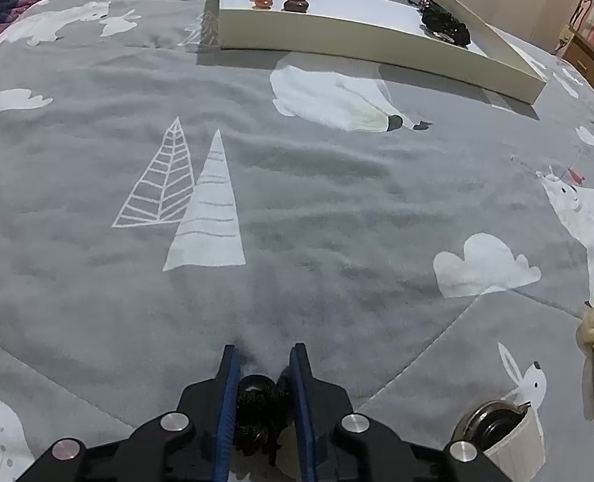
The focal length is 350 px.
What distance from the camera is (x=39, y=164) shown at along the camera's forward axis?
157 mm

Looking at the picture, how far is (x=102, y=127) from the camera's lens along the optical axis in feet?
0.585

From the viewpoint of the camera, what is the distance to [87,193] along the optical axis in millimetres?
152

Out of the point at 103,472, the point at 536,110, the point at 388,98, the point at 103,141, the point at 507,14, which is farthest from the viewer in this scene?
the point at 507,14

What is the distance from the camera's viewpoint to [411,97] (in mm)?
248

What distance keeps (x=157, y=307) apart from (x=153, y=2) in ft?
1.134

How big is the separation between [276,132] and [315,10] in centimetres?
23.1

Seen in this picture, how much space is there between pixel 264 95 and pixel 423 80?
0.148 m

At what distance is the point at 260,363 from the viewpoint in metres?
0.126

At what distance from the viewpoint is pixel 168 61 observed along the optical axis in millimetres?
226

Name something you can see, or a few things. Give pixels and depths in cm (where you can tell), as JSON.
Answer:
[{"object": "white tray", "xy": [378, 41], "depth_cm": 25.2}, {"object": "grey blanket", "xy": [205, 179], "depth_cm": 16.9}, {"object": "black knotted cord", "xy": [257, 411]}]

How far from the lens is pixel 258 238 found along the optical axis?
155mm

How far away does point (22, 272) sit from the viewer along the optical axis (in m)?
0.123

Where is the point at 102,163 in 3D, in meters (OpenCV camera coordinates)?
(-0.101, -0.043, 0.164)

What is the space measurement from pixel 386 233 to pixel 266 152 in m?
0.075

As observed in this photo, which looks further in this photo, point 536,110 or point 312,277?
point 536,110

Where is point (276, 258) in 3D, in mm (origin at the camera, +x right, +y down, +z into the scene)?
(-9, 7, 151)

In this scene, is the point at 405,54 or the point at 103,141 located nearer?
the point at 103,141
